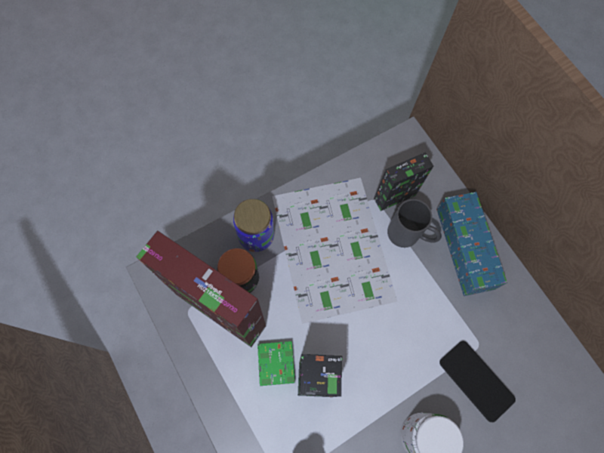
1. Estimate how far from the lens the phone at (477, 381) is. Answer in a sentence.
In this image, the depth of the phone at (477, 381) is roughly 41 in.
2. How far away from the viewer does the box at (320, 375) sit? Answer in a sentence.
From where the picture was taken, the box at (320, 375) is about 33 in away.
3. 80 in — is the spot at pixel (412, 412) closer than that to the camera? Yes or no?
Yes
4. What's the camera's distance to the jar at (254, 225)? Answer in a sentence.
The depth of the jar at (254, 225) is 40 in.
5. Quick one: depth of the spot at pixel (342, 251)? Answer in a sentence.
The spot at pixel (342, 251) lies at roughly 44 in from the camera.
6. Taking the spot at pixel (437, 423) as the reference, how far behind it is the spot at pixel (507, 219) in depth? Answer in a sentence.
Seen from the camera, the spot at pixel (507, 219) lies further off than the spot at pixel (437, 423) by about 8 in.
